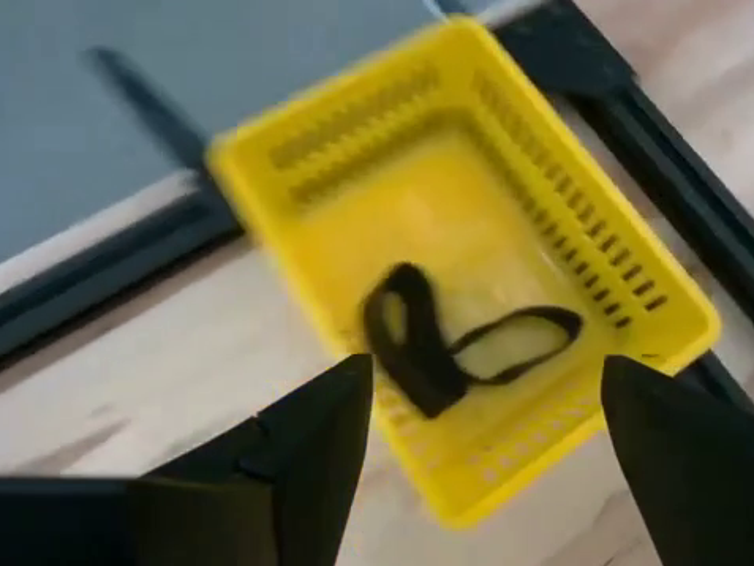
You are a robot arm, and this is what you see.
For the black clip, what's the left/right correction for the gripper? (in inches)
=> From here, 0.8 in to the left.
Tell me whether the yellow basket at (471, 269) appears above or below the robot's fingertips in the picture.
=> In the picture, the yellow basket at (471, 269) is above the robot's fingertips.
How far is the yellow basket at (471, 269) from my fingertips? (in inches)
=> Something like 4.9 in.
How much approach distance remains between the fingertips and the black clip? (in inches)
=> Roughly 3.5 in ahead of the tips.
